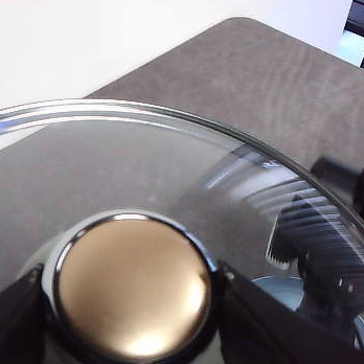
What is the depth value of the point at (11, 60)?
Looks like 30.1 inches.

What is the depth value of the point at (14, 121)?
Looks like 7.2 inches.

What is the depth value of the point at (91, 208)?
Looks like 28.8 inches.

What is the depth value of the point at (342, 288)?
Looks like 9.3 inches.

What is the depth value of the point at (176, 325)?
Looks like 4.1 inches.

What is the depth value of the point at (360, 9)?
Looks like 78.3 inches.

